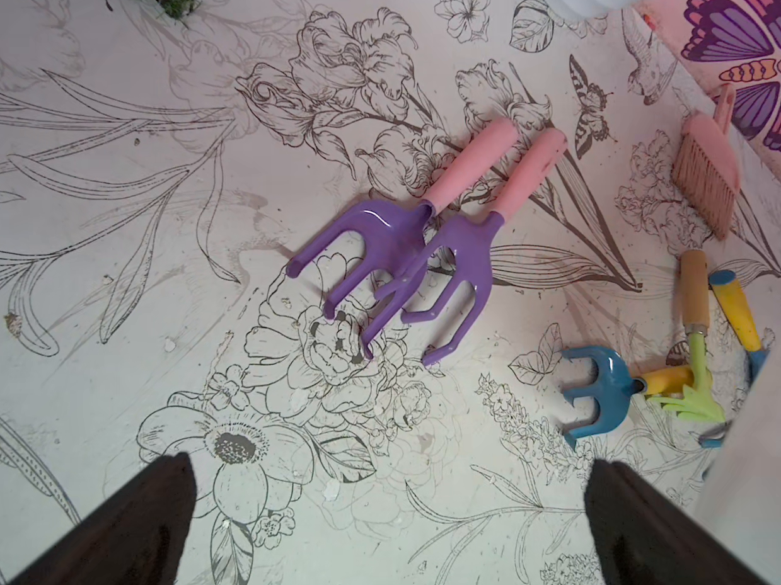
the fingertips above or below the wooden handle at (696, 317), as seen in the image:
Below.
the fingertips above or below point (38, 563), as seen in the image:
Above.
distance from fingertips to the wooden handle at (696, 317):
45 cm.
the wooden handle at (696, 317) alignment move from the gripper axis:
31 cm right, 17 cm down.
